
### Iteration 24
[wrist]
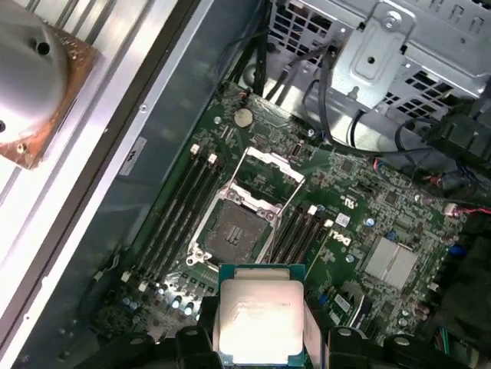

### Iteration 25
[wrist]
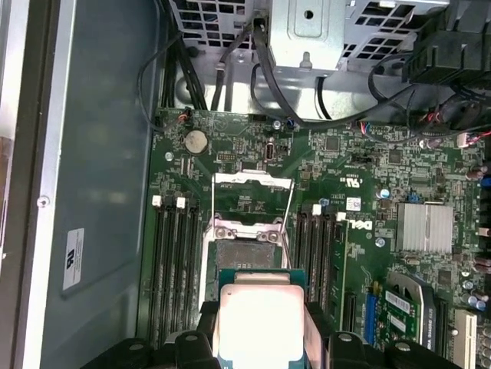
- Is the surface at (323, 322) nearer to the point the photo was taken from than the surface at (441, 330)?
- Yes
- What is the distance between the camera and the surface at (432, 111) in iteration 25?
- 27.1 cm from the camera.
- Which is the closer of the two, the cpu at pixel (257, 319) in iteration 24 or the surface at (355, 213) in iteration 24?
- That would be the cpu at pixel (257, 319) in iteration 24.
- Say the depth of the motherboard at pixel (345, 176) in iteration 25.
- Looks like 27.5 cm.
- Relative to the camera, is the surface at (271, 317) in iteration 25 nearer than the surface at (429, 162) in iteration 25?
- Yes
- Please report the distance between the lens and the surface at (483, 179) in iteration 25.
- It's 27.5 cm away.
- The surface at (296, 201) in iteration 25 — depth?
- The depth is 27.3 cm.
